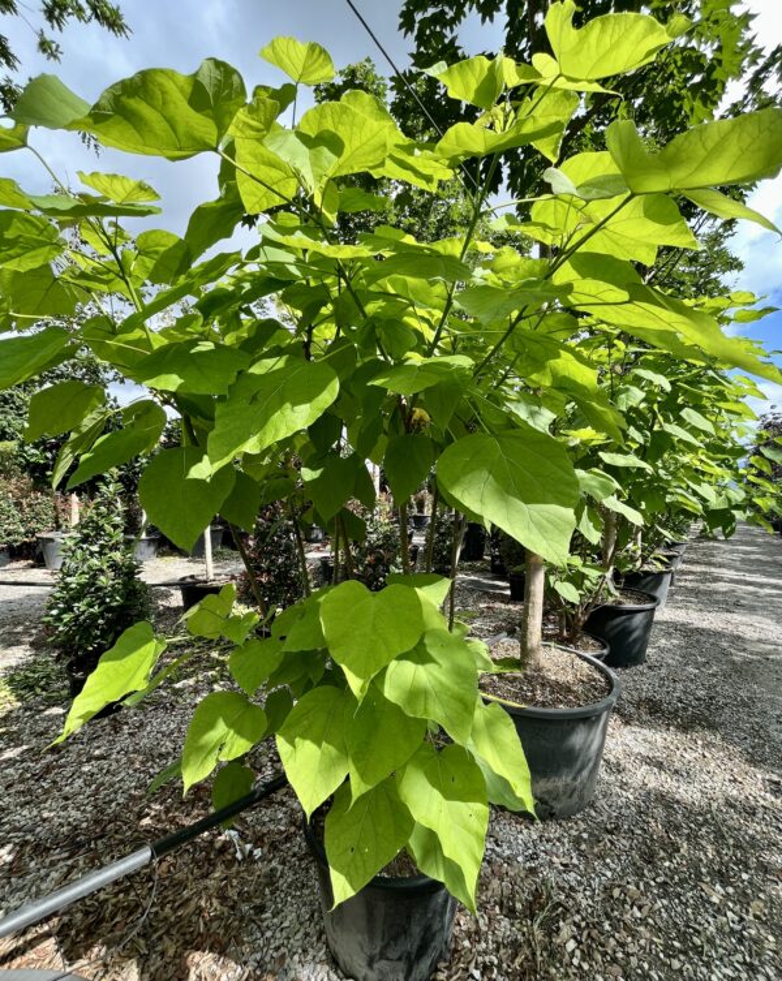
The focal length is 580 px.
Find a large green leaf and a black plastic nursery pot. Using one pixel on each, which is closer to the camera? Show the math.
Large green leaf: pixel (167, 111), depth ≈ 68.5 cm
Black plastic nursery pot: pixel (564, 747), depth ≈ 174.8 cm
Comparison: 68.5 < 174.8
Answer: large green leaf
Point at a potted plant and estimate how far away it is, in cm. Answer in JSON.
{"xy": [95, 589], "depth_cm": 276.8}
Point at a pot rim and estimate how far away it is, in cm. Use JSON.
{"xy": [376, 881], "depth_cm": 116.2}
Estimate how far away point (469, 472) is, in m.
0.740
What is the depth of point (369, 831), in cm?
91.9
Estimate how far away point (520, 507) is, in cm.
71.1
